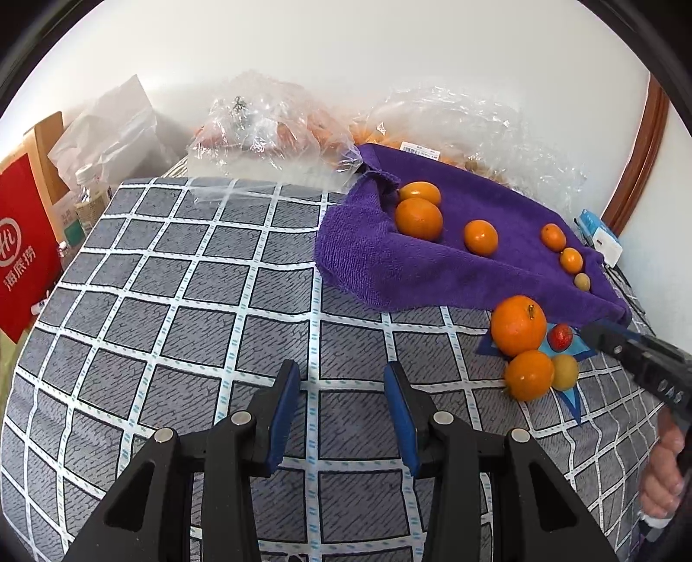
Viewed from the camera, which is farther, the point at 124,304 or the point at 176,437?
the point at 124,304

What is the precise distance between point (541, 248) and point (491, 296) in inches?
7.64

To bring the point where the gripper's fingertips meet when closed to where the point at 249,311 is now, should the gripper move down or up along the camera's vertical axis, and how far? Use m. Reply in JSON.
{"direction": "up", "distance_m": 0.029}

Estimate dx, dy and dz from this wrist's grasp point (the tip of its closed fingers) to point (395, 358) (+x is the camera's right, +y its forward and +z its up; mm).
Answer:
(30, 10, 3)

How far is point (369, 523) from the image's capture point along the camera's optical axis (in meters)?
0.080

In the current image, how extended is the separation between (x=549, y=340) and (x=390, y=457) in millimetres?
166

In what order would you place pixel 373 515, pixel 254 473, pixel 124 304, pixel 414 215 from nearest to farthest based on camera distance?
pixel 254 473, pixel 373 515, pixel 124 304, pixel 414 215

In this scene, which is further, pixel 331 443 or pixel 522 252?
pixel 522 252

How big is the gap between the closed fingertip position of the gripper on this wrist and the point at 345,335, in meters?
0.020

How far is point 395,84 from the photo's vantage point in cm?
32.7

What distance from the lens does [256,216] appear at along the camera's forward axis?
7.77 inches

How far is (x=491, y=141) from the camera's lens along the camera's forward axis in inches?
13.51

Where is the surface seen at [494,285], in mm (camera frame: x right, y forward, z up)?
(104, 160, 10)

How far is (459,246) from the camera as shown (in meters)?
0.216

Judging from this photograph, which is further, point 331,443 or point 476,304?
point 476,304

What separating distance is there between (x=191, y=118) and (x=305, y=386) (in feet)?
1.714

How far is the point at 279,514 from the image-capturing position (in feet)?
0.257

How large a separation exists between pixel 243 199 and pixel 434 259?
6.34 inches

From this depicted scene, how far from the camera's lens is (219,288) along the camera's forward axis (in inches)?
5.84

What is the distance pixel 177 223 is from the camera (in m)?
0.178

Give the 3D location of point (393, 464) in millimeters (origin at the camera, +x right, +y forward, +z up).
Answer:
(23, 100, -72)

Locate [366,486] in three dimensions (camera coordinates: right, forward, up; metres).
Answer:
(0.011, 0.092, -0.078)

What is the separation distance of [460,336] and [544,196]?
0.437 meters

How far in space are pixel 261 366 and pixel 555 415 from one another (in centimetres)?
19.0

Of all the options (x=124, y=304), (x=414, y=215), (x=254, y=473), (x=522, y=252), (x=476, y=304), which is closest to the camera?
(x=254, y=473)

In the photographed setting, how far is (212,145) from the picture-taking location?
8.33 inches

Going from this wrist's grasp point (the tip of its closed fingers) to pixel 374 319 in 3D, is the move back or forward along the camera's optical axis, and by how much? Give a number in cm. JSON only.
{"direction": "forward", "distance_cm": 2.4}
